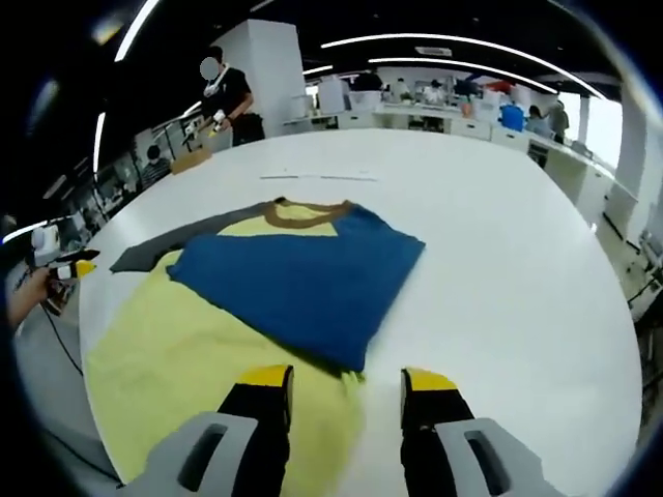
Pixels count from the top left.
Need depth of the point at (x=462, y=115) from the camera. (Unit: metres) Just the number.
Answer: 1.611
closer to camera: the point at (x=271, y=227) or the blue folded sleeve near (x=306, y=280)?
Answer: blue folded sleeve near (x=306, y=280)
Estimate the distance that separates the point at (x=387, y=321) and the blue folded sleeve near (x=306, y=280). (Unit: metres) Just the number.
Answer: 0.081
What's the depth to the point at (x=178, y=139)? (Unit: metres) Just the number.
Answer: 3.617
